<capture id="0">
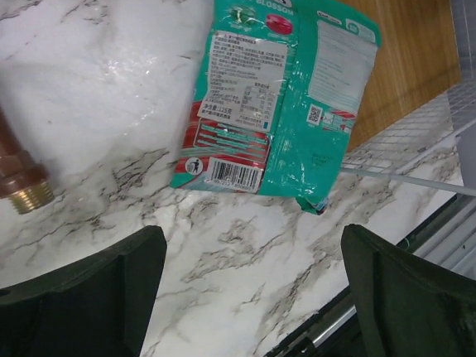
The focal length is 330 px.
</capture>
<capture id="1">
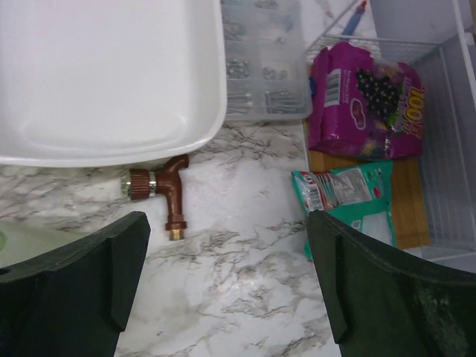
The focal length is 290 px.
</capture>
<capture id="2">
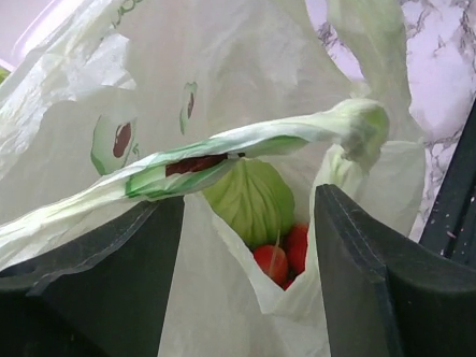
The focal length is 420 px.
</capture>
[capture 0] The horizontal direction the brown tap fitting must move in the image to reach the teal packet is right.
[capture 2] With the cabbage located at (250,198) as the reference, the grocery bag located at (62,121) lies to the left in the picture.
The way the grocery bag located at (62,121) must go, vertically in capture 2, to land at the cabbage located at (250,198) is down.
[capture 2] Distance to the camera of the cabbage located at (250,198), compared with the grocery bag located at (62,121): farther.
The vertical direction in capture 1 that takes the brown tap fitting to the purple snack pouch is up.
